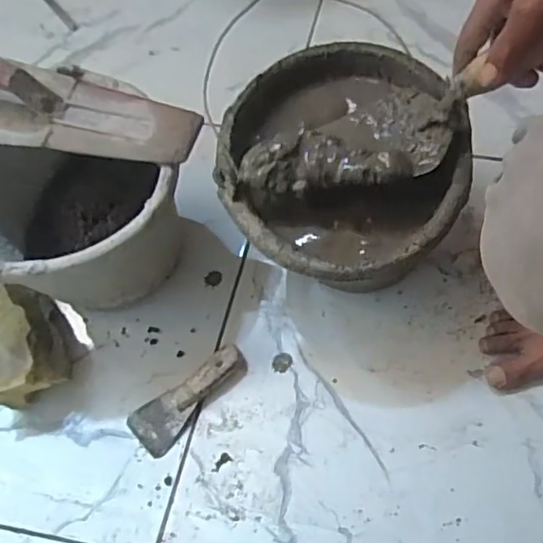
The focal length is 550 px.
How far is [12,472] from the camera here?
61.2 centimetres

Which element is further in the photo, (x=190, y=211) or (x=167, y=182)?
(x=190, y=211)

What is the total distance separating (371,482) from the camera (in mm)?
517

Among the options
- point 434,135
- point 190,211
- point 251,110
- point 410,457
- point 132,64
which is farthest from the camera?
point 132,64

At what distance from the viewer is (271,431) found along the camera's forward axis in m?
0.57

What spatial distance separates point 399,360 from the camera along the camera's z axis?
559mm

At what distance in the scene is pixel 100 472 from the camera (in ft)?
1.93

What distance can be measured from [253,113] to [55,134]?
180 mm

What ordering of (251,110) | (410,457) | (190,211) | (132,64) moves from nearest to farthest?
1. (410,457)
2. (251,110)
3. (190,211)
4. (132,64)

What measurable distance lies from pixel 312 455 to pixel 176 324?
214 millimetres

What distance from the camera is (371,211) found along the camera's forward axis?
1.677 feet

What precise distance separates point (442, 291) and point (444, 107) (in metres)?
0.21

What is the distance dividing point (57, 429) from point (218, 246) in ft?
0.84

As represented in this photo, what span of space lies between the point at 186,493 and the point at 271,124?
1.259ft

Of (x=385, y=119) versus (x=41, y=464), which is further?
(x=41, y=464)

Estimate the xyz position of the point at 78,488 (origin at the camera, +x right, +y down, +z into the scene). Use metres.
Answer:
(-0.189, 0.222, 0.589)

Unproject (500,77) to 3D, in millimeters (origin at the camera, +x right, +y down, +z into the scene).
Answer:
(178, -149, 418)

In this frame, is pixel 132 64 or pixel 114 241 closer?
pixel 114 241

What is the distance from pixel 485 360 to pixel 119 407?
1.262 ft

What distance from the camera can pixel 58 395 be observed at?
635mm

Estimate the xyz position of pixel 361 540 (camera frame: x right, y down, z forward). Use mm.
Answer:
(85, 256, 496)

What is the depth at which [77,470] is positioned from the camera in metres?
0.60

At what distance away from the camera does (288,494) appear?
0.53 metres
